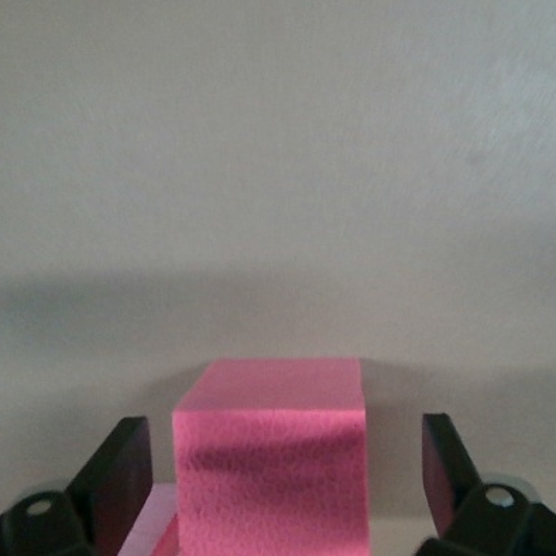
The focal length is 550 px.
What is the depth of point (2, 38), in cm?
22.1
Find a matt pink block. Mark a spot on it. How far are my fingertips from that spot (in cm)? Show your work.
Where the fingertips would meet: at (287, 428), depth: about 16.4 cm
Matt pink block: at (268, 431), depth: about 15.9 cm
Ahead = object depth - fingertip depth = 15.9 - 16.4 = -0.5 cm
Right of the fingertips: about -0.5 cm
Down from the fingertips: about -0.1 cm
Distance = sqrt(ahead^2 + right^2 + down^2) = sqrt((-0.5)^2 + (-0.5)^2 + (-0.1)^2) = 0.7 cm
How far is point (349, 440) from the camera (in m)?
0.158
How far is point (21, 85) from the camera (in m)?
0.221
